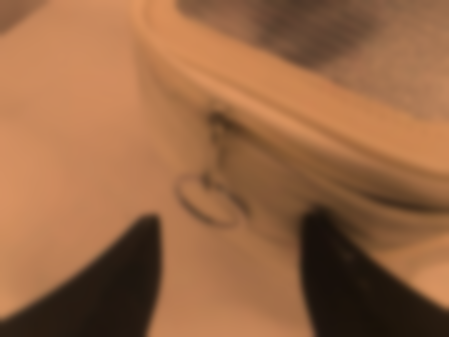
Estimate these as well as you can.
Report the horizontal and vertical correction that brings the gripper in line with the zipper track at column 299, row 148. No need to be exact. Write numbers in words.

Right by two centimetres, up by four centimetres.

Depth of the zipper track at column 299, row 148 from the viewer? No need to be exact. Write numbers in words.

Ten centimetres.

